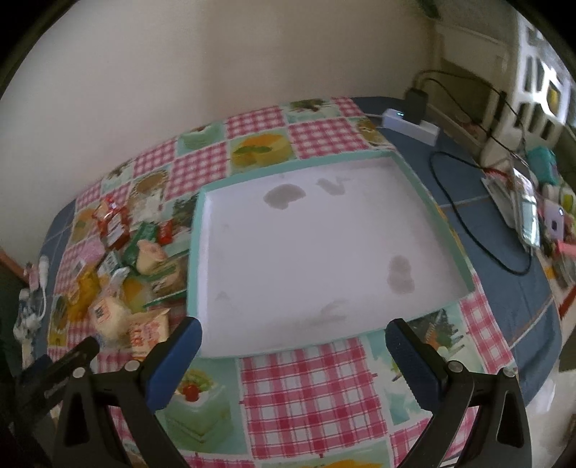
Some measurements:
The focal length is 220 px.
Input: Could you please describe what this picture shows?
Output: A large, shallow white container with a pale green rim sits on a table with a red-and-white checked, patterned covering, with assorted small items to its left and black gripper parts at the lower edges of the view.
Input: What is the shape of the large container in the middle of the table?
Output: Rectangular with rounded corners
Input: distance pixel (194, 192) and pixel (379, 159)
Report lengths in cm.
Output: 29.7 centimeters.
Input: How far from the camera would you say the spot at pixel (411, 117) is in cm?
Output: 31.9 centimeters.
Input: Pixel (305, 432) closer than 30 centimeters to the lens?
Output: Yep.
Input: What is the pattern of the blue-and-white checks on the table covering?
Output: The checks are red and white, not blue.
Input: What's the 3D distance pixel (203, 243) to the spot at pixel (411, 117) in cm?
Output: 42.3 centimeters.
